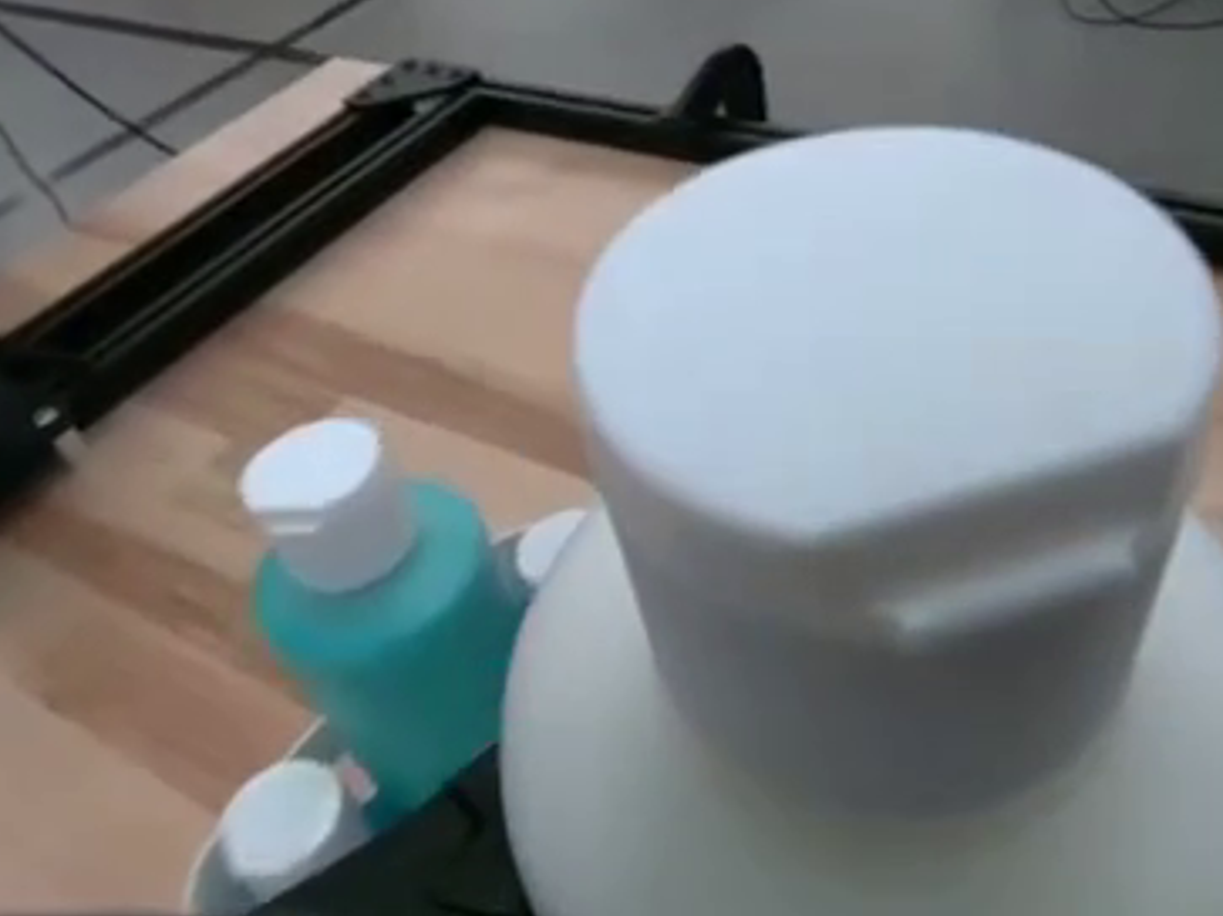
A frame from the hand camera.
the white cap at pixel 901,314 real width (cm)	2
dist the white cap at pixel 901,314 to the white bottle at pixel 907,776 (cm)	2
the white cap at pixel 901,314 depth estimate (cm)	4
camera depth of the white bottle at pixel 907,776 (cm)	5
